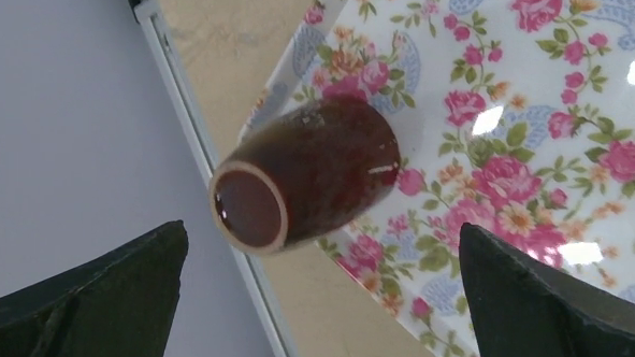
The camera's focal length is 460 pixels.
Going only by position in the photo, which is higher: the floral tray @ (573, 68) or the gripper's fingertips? the floral tray @ (573, 68)
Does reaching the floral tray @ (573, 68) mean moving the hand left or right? right
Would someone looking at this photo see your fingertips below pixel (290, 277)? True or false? false
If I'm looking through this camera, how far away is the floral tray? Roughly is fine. 20 cm
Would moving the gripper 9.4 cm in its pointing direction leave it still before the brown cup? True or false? false
